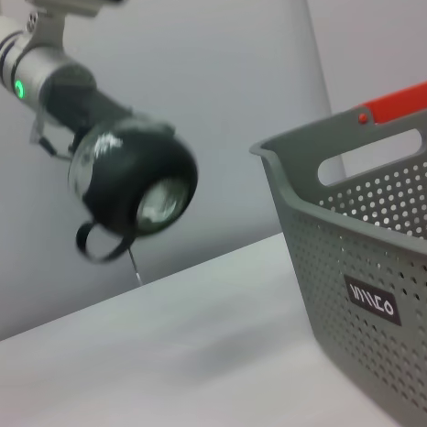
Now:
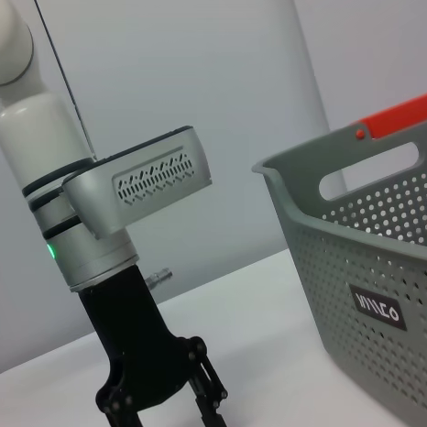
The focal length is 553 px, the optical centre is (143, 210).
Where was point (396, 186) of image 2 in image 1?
[396, 174]
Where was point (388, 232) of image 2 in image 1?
[386, 220]
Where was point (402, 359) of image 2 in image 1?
[395, 354]
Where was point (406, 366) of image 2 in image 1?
[398, 361]
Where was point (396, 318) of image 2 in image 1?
[390, 312]
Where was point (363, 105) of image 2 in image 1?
[367, 89]
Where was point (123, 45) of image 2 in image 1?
[122, 16]
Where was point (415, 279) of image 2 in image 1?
[413, 273]
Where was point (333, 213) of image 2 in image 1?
[330, 199]
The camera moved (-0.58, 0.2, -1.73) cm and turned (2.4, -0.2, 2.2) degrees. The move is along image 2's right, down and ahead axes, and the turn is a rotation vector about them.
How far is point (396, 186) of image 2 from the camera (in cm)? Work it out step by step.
Same point in image 1: (396, 174)
Lens distortion: small
With the camera's turn undone = (396, 174) rotated by (-2.4, 0.2, -2.2) degrees = (397, 187)
Disparity in x = 397 - 396 = 1 px, too small to triangulate
Depth ≈ 55.6 cm
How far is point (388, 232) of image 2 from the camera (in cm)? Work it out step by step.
Same point in image 1: (386, 220)
Lens distortion: small
With the camera's turn undone = (386, 220) rotated by (-2.4, 0.2, -2.2) degrees = (389, 234)
Disparity in y = 234 - 232 = 2 px, too small to triangulate
Depth ≈ 55.9 cm
